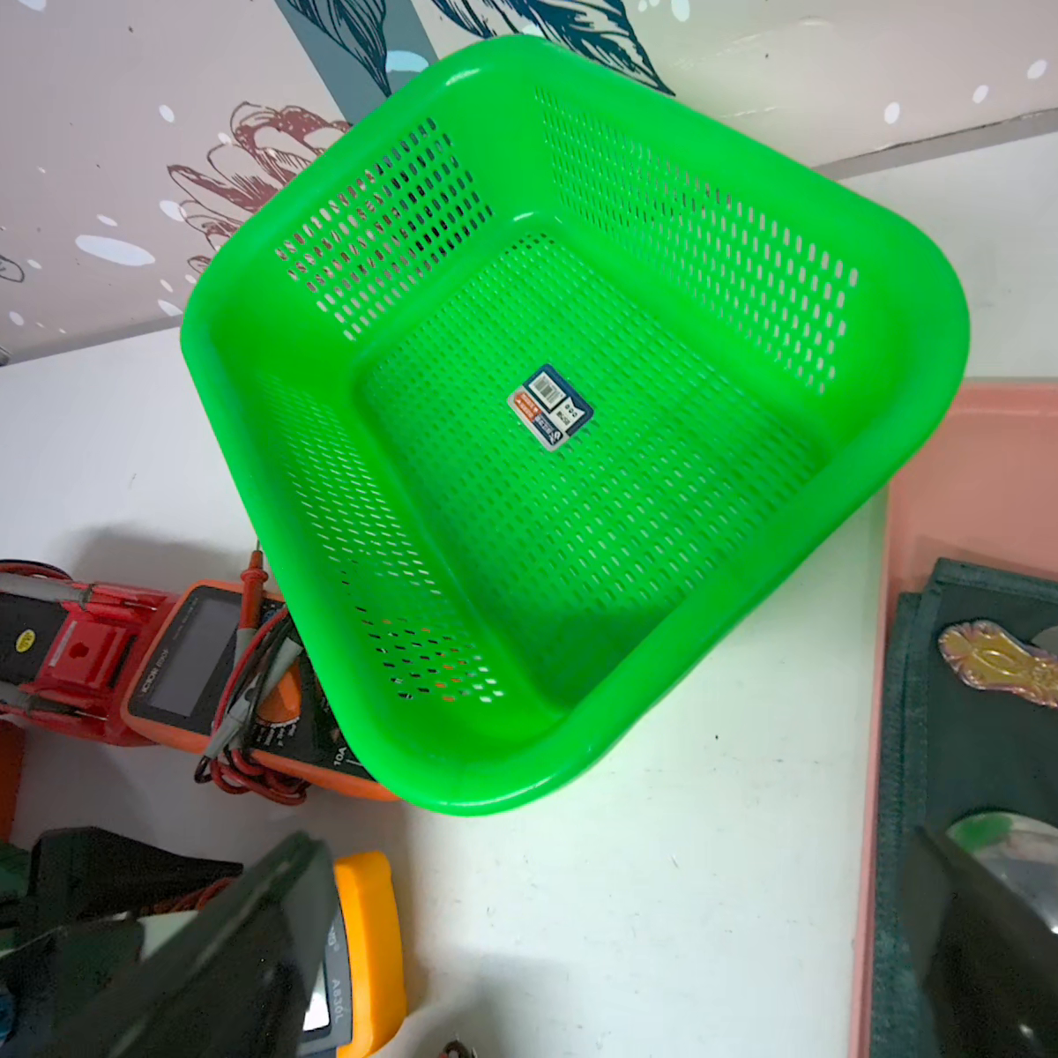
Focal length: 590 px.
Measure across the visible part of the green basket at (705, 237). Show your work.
Actual size ≈ 33.2 cm
Edges: (236, 670), (774, 152)
Size in pixels = √((774 - 236)² + (670 - 152)²) = 747 px
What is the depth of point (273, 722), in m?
0.284
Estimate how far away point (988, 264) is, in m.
0.316
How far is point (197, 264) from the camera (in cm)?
53.8
